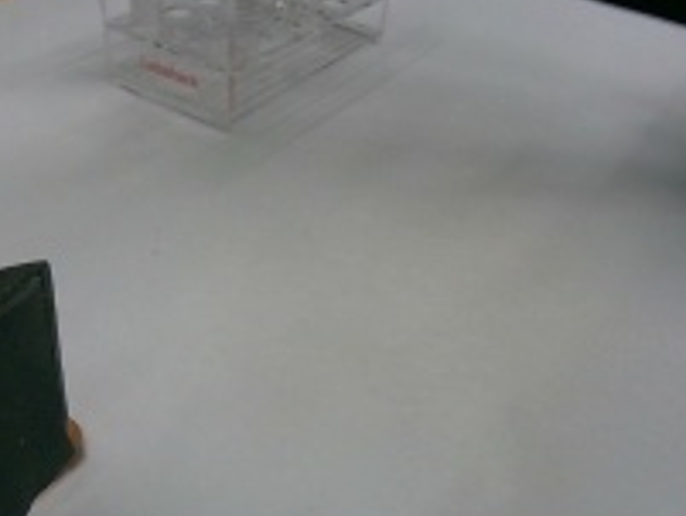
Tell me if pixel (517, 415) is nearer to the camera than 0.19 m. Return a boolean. false
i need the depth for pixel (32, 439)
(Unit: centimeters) Maybe 8.0 cm.
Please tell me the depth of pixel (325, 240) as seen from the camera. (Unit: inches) It's about 12.0 in away.
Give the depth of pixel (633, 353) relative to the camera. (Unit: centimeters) It's roughly 27.1 cm from the lens.
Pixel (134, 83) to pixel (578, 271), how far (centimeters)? roughly 23.8 cm
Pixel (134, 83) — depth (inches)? Maybe 15.1 in.
